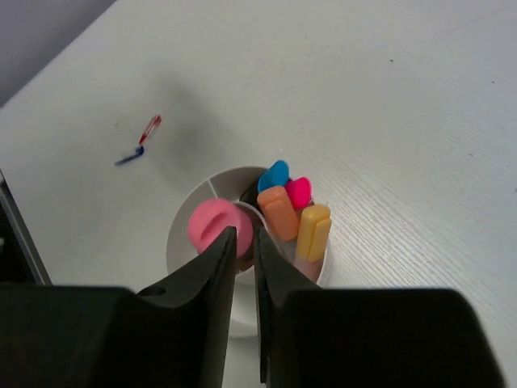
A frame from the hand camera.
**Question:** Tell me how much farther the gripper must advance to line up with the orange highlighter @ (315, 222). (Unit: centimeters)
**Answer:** Estimated 5.3 centimeters.

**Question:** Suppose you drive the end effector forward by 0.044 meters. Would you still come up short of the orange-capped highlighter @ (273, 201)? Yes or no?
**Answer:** yes

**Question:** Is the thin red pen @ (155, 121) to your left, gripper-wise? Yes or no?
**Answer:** yes

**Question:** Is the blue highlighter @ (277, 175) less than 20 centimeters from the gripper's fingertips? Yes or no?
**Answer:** yes

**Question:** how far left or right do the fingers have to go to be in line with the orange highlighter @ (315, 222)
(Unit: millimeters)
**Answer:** Close to 48 millimeters to the right.

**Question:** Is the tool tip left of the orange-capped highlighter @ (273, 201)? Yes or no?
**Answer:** yes

